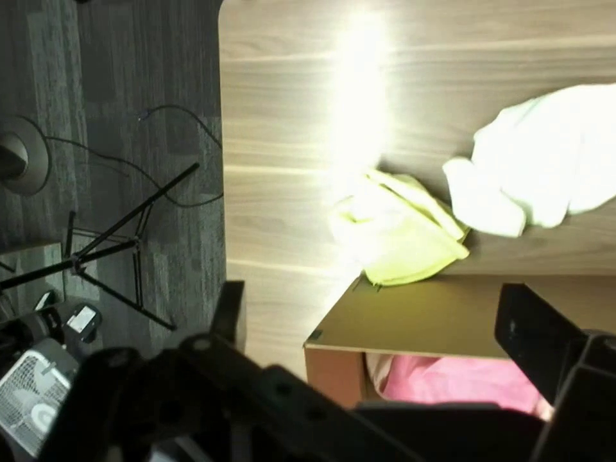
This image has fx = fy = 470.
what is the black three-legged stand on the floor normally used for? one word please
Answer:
support
how far is it the pink towel at column 462, row 380 to pixel column 2, row 318
(in metres)
Answer:
2.578
Pixel column 553, row 49 is how far from the camera, in metres?
Answer:
0.605
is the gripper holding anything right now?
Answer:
no, its jaws are open and nothing is held between them.
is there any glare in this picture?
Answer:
yes, on the table
